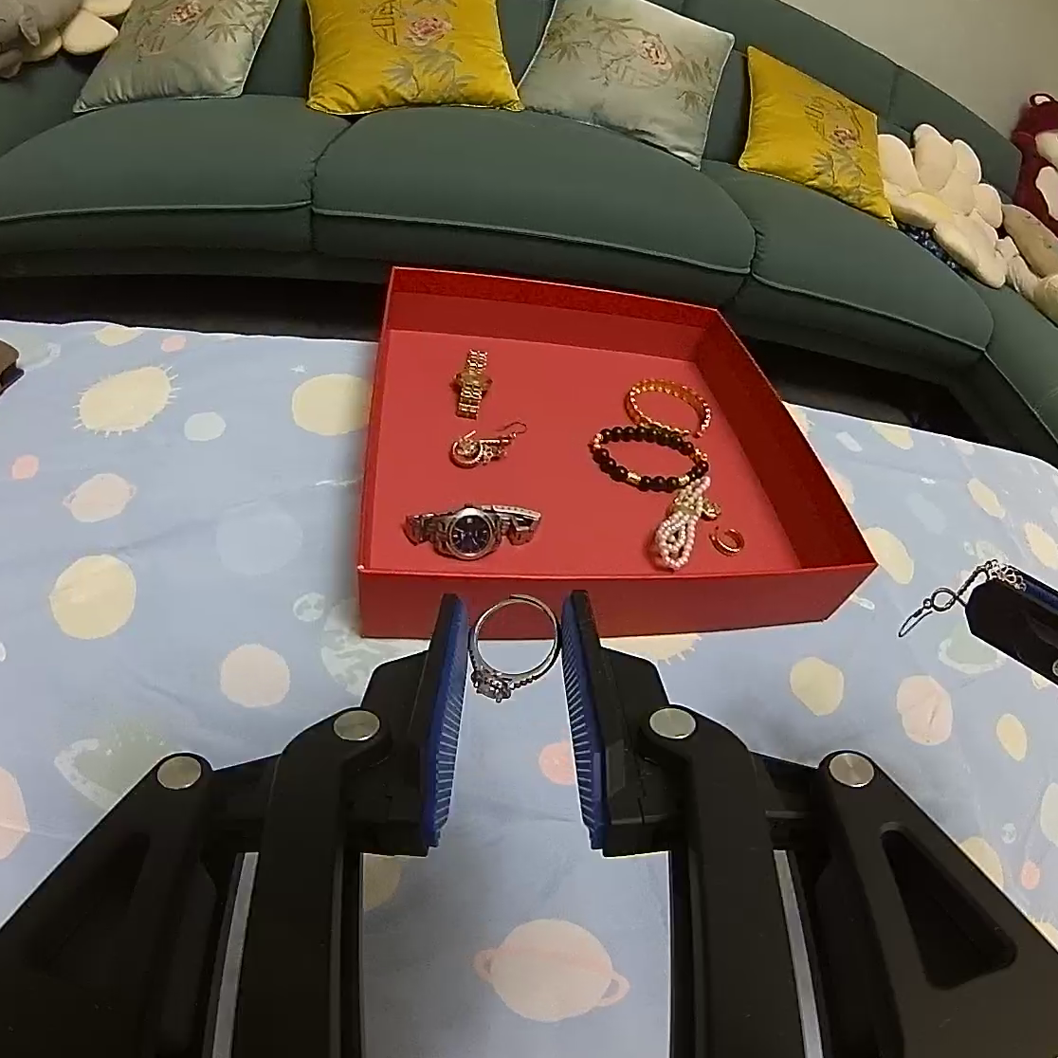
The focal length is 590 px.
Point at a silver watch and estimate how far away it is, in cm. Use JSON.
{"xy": [470, 531], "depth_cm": 26.1}
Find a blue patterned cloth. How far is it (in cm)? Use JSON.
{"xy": [118, 577], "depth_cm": 21.5}
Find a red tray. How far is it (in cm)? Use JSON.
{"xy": [565, 351], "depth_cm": 40.6}
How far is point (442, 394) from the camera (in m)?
0.347
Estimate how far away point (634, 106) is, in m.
1.005
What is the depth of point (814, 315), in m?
0.903
